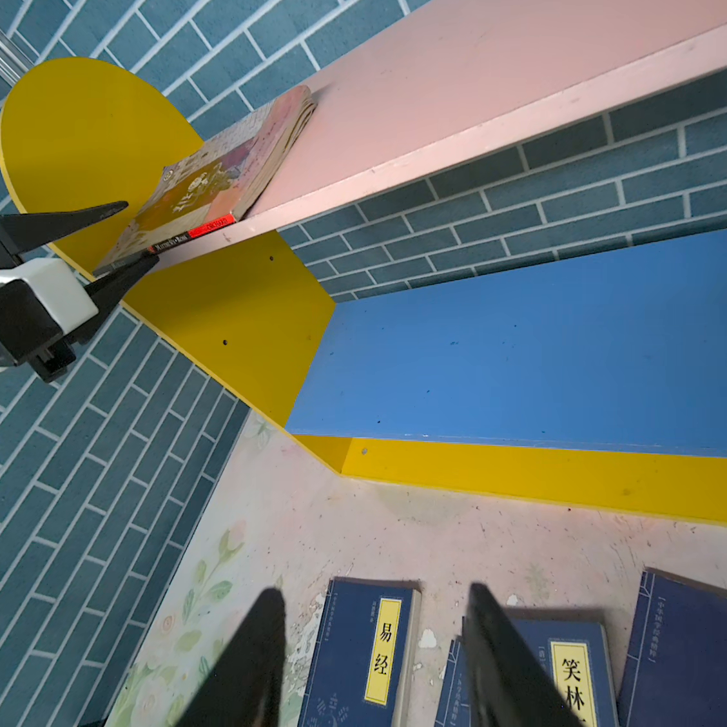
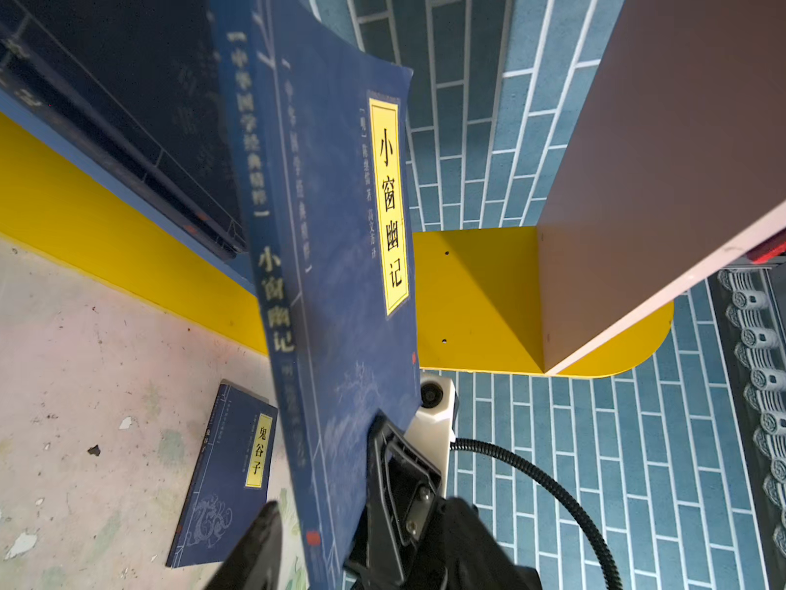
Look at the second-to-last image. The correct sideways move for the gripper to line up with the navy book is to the right.
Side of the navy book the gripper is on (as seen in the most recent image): right
